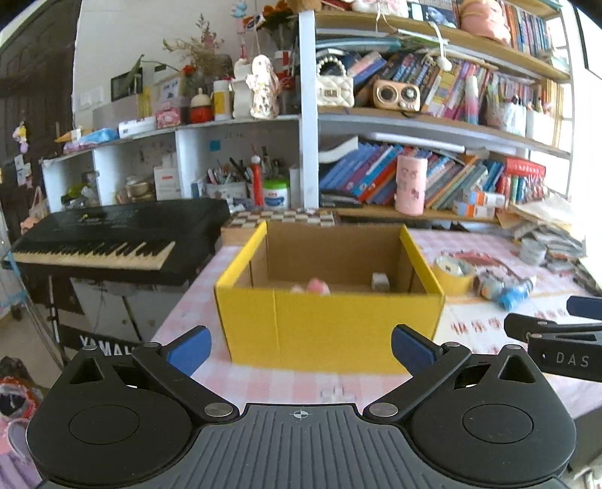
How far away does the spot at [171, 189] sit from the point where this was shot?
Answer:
It's 33.7 in away.
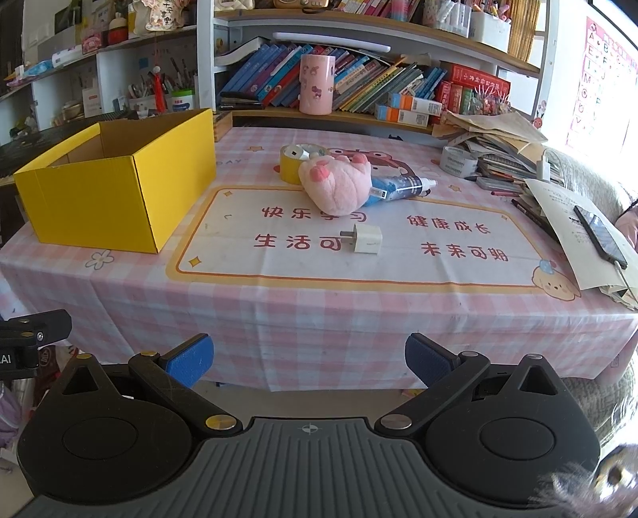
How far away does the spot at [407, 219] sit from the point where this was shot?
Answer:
It's 15.3 in away.
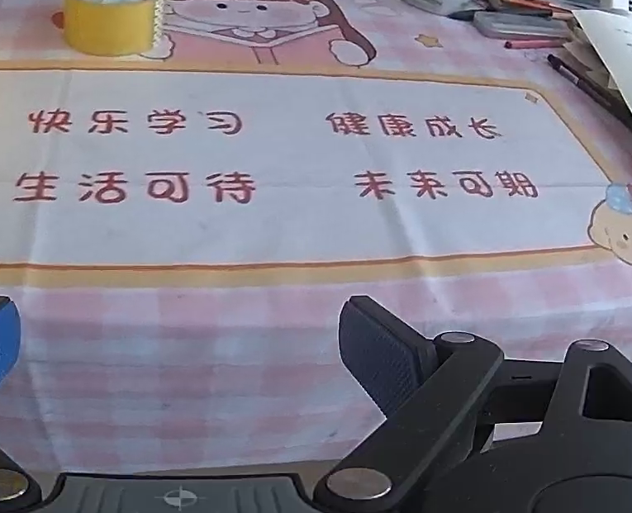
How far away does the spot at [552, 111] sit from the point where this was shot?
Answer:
It's 19.3 in away.
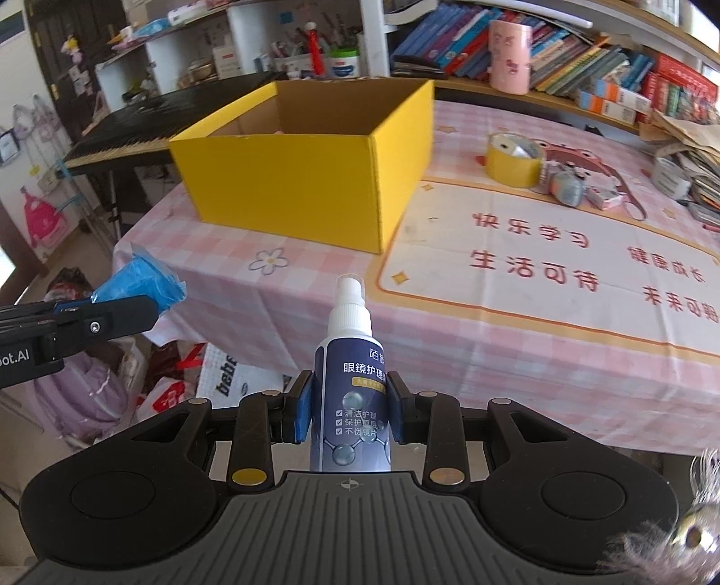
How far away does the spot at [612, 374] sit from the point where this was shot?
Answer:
It's 8.0 in away.
